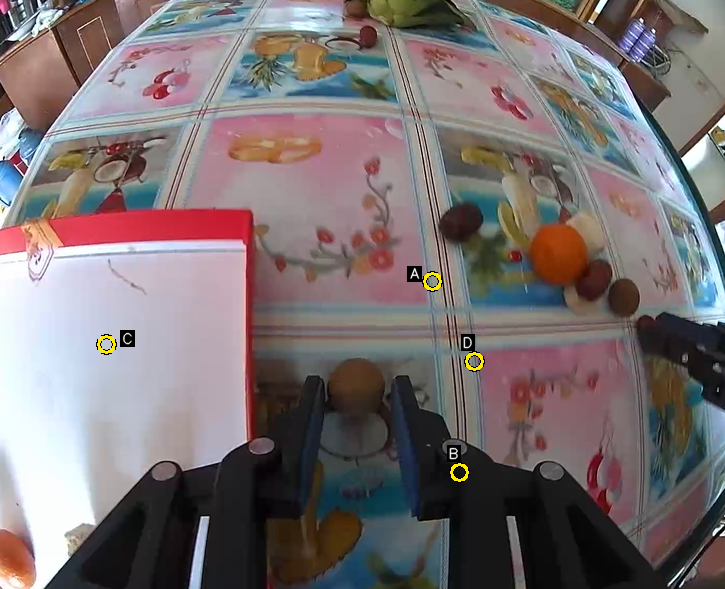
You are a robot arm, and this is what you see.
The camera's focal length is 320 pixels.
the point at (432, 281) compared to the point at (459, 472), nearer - The point at (459, 472).
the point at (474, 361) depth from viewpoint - 0.14 meters.
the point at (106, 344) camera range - 0.11 meters.
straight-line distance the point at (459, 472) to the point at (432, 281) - 0.10 meters.
